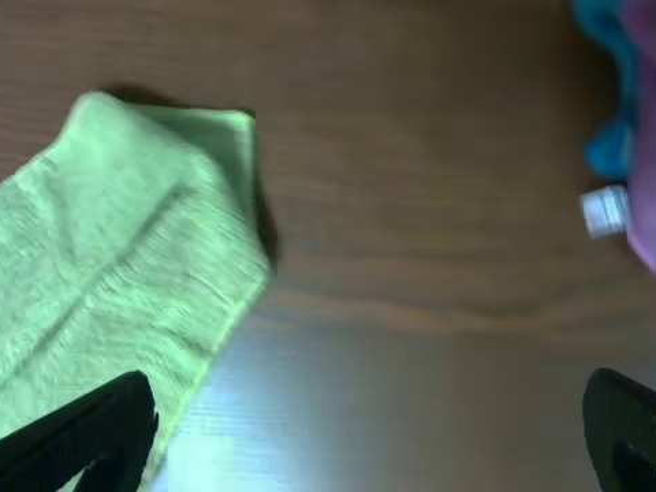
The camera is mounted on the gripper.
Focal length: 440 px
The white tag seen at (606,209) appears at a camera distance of 24.8 cm.
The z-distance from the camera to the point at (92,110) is 26.5 cm.
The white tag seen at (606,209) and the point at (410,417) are 17.0 cm apart.
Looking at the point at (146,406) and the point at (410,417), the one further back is the point at (410,417).
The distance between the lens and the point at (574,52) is 24.5 cm.
